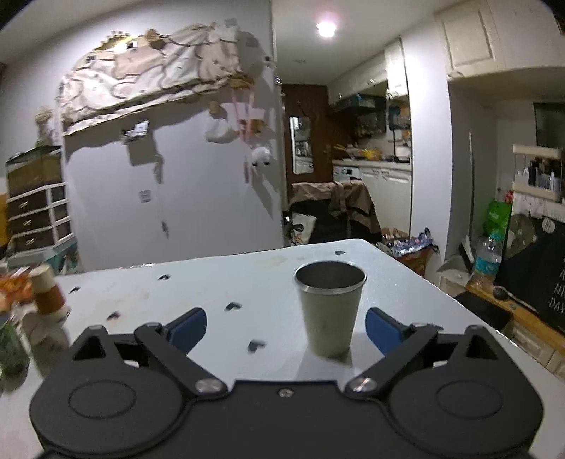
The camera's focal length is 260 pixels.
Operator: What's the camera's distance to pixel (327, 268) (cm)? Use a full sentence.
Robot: The camera is separated from pixel (327, 268) by 32.5 cm.
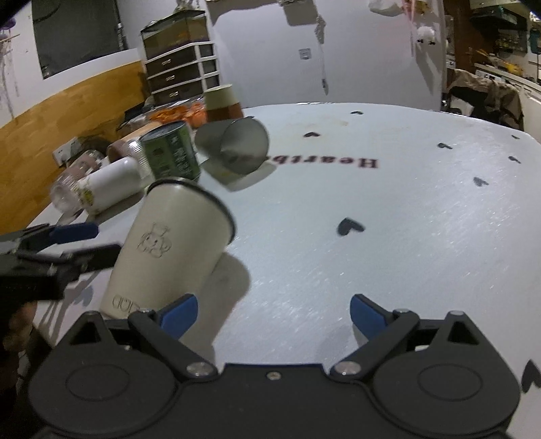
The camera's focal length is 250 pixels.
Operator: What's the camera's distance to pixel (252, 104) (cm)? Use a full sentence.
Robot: The camera is separated from pixel (252, 104) by 122.7 cm.
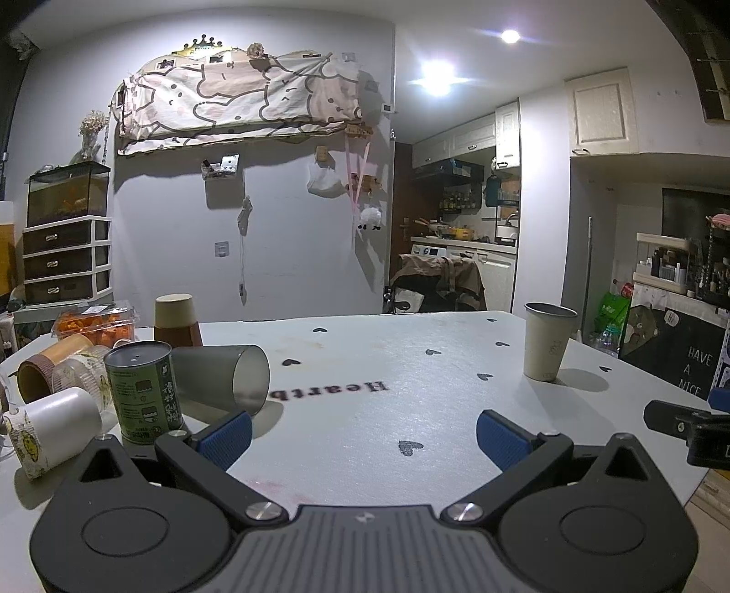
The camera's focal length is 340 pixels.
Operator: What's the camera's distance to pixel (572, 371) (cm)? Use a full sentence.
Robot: The camera is separated from pixel (572, 371) by 49.0 cm.
